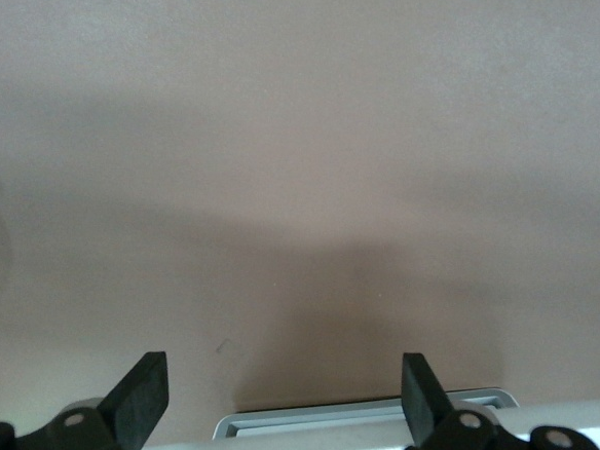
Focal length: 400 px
Q: In this image, which is closer: the spot at (387, 330) or the spot at (447, 144)?
A: Checking the spot at (387, 330) against the spot at (447, 144), the one with less depth is the spot at (447, 144).
Q: In this image, which is closer: the spot at (204, 433) or the spot at (384, 278)?
A: Checking the spot at (204, 433) against the spot at (384, 278), the one with less depth is the spot at (384, 278).
Q: In this image, which is closer: the spot at (380, 310) or the spot at (140, 71)?
A: Checking the spot at (380, 310) against the spot at (140, 71), the one with less depth is the spot at (140, 71).
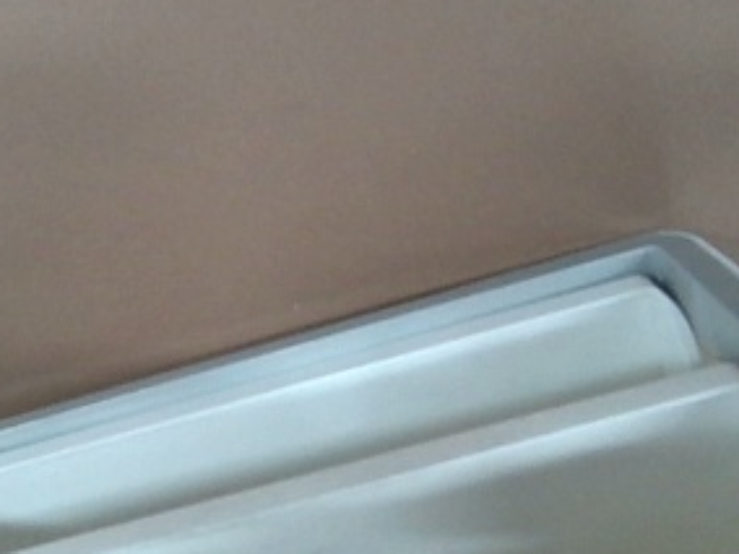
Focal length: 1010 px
Q: In this image, which is closer: the spot at (474, 170) or the spot at (696, 396)?
A: Checking the spot at (474, 170) against the spot at (696, 396), the one with less depth is the spot at (696, 396).
Q: In this image, which is closer: the spot at (245, 440) or the spot at (370, 485)?
A: Checking the spot at (245, 440) against the spot at (370, 485), the one with less depth is the spot at (370, 485).
Q: In this image, which is closer: the spot at (251, 539) or the spot at (126, 329)?
A: Checking the spot at (251, 539) against the spot at (126, 329), the one with less depth is the spot at (251, 539).
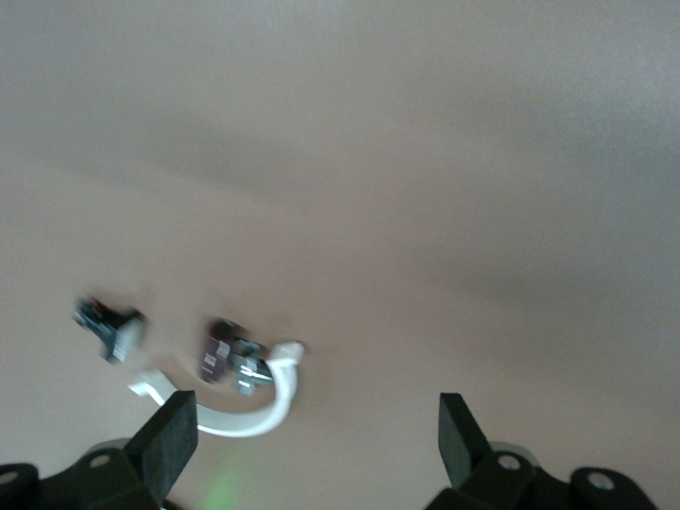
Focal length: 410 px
Q: In this image, which is closer: the spot at (270, 441) or the spot at (176, 414)?
A: Checking the spot at (270, 441) against the spot at (176, 414), the one with less depth is the spot at (176, 414).
Q: In this image, which is closer: the spot at (444, 128) or the spot at (511, 359)?
A: Checking the spot at (444, 128) against the spot at (511, 359), the one with less depth is the spot at (444, 128).
Q: In this image, which is closer: the spot at (455, 24) or the spot at (196, 202)?
A: Checking the spot at (455, 24) against the spot at (196, 202), the one with less depth is the spot at (455, 24).
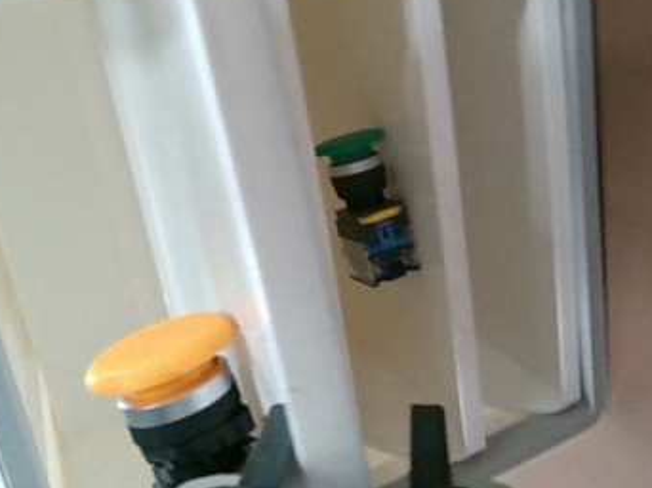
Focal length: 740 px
Q: In this image, which is closer: the spot at (365, 149) or the spot at (260, 323)?
A: Checking the spot at (365, 149) against the spot at (260, 323), the one with less depth is the spot at (260, 323).
Q: In this image, which is closer: the spot at (140, 254) or the spot at (418, 469)?
A: Checking the spot at (140, 254) against the spot at (418, 469), the one with less depth is the spot at (418, 469).
Q: In this image, which is closer: the spot at (382, 162) or the spot at (14, 107)?
A: Checking the spot at (382, 162) against the spot at (14, 107), the one with less depth is the spot at (14, 107).
